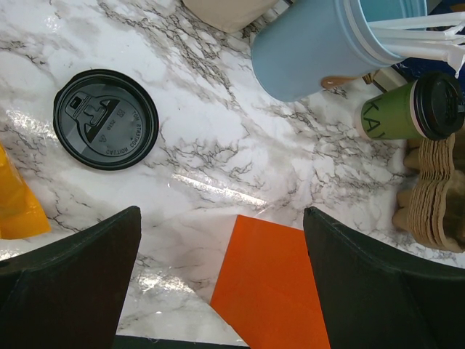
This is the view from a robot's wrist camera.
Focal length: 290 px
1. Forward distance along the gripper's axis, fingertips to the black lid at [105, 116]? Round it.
Looking down the gripper's axis, the fingertips are behind the black lid at [105, 116] by 14 centimetres.
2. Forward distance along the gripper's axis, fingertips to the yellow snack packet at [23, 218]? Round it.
Looking down the gripper's axis, the fingertips are behind the yellow snack packet at [23, 218] by 4 centimetres.
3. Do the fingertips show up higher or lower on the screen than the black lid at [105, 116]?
The fingertips are lower in the picture.
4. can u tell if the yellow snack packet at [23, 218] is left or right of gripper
To center on the yellow snack packet at [23, 218], the arm must translate left.
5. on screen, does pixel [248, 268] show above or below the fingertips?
Pixel [248, 268] appears below the fingertips in the photo.
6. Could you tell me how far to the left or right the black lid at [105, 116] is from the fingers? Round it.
The lateral move that lines the hand up with the black lid at [105, 116] is 12 centimetres left.
